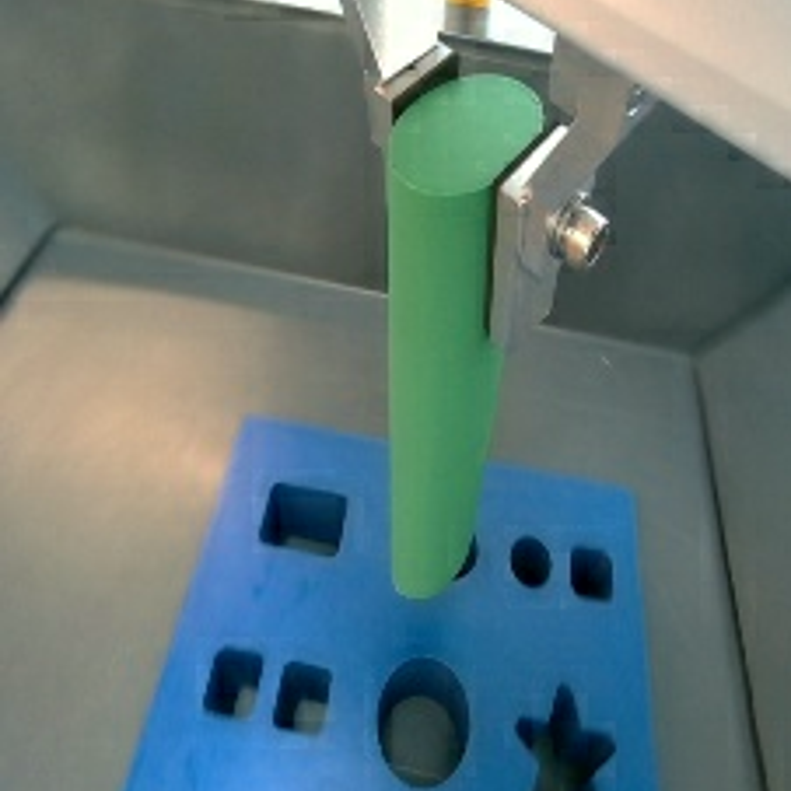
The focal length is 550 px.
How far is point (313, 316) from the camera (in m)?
0.428
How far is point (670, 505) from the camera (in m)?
0.372
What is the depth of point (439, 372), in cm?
14.0
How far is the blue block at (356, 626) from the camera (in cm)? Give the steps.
True size ≈ 22.8 cm
Opposite edges: (180, 626), (642, 626)
Size in the image = 642 - 180 = 462 px
Distance = focal length · true size / size in the image = 550 · 22.8 / 462 = 27.1 cm
